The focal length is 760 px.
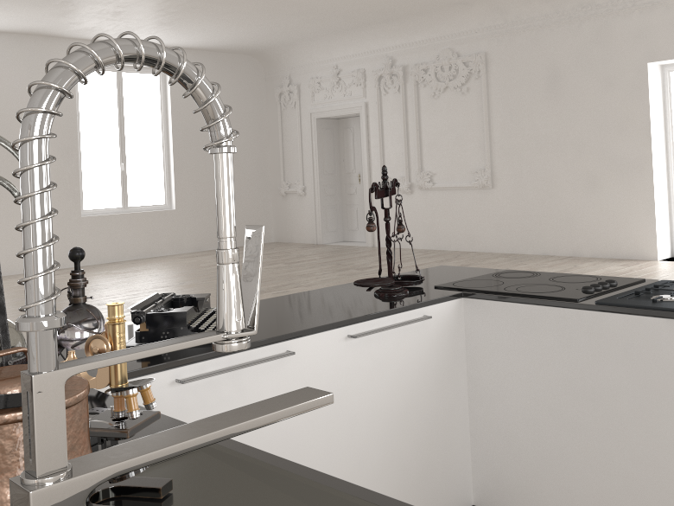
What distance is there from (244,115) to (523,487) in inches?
519

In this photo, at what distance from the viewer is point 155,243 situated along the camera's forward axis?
1404 cm

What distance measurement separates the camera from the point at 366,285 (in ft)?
8.73

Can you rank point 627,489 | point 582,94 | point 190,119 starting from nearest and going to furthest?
point 627,489 < point 582,94 < point 190,119

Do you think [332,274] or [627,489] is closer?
[627,489]

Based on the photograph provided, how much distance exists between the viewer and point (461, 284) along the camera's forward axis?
2997 mm

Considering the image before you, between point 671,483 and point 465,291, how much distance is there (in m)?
0.91

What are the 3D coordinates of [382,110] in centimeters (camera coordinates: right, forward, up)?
(79, 1320, 249)

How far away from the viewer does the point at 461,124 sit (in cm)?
1196

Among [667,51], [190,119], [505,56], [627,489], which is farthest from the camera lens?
[190,119]

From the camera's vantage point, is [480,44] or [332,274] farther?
[480,44]

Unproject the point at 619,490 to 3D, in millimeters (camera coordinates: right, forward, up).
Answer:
(893, 2476, -746)

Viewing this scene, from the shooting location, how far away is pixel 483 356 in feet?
9.23

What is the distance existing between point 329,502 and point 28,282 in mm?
709

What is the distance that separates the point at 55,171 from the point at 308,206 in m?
4.65

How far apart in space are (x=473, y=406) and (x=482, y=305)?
383 millimetres

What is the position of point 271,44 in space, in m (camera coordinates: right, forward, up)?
(-1.23, 14.07, 3.90)

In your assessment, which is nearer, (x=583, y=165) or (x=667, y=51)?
(x=667, y=51)

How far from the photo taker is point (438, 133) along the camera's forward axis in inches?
485

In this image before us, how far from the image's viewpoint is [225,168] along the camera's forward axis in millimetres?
635

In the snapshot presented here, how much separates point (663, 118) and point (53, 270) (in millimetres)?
10616

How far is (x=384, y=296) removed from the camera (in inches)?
112

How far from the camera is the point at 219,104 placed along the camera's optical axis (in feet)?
2.05
